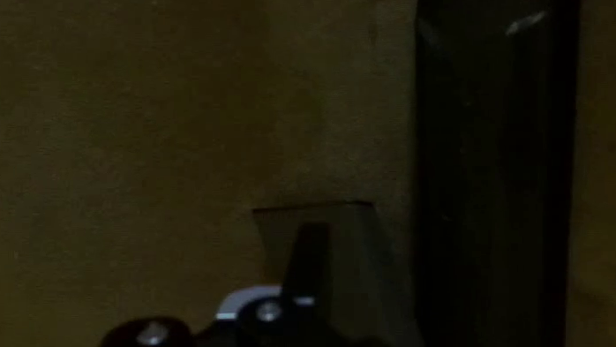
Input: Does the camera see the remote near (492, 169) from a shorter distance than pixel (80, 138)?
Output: Yes
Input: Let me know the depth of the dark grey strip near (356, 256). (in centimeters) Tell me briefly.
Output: Along the camera's viewing axis, the dark grey strip near (356, 256) is 21.4 cm out.
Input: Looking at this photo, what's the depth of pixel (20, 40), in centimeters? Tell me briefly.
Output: The depth of pixel (20, 40) is 24.1 cm.
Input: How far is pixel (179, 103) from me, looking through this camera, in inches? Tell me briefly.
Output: Pixel (179, 103) has a depth from the camera of 9.2 in.
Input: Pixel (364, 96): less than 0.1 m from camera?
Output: No
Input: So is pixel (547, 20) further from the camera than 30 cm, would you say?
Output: No
